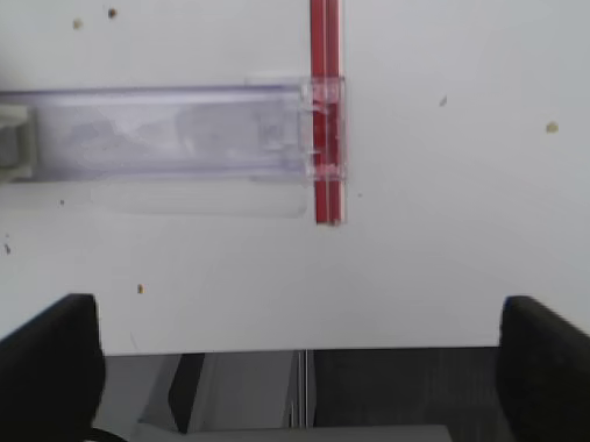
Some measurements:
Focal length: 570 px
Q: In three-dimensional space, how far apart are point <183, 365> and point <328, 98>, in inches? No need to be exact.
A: About 6in
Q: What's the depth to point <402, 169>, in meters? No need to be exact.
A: About 0.22m
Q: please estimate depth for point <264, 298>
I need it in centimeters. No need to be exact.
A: About 24cm
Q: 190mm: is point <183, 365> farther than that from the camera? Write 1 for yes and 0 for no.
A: 1
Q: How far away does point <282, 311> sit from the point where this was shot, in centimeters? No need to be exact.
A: About 24cm
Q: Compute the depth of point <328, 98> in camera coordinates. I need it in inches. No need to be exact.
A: About 8in
